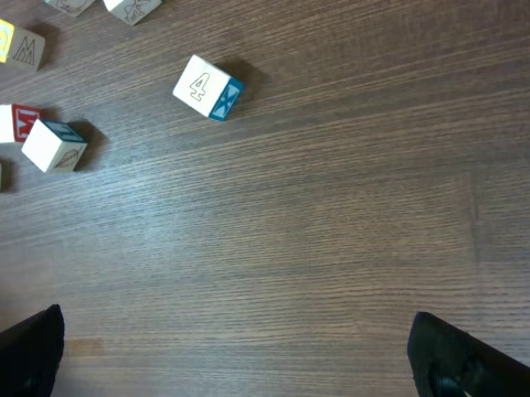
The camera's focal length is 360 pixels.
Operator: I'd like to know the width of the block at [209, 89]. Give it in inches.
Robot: roughly 1.5 in
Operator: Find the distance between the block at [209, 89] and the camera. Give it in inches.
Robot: roughly 9.0 in
